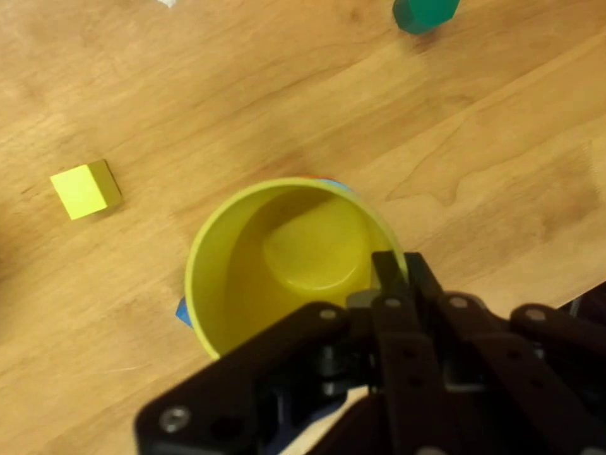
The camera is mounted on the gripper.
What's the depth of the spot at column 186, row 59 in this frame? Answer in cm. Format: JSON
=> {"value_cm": 35.6}
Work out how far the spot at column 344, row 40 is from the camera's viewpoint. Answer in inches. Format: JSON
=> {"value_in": 14.5}
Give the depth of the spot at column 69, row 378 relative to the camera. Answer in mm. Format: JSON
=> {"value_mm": 405}
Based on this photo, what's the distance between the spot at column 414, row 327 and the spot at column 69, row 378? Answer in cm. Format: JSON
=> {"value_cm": 38.6}
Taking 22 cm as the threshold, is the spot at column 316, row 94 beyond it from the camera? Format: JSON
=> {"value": true}
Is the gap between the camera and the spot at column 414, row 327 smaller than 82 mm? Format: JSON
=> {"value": false}
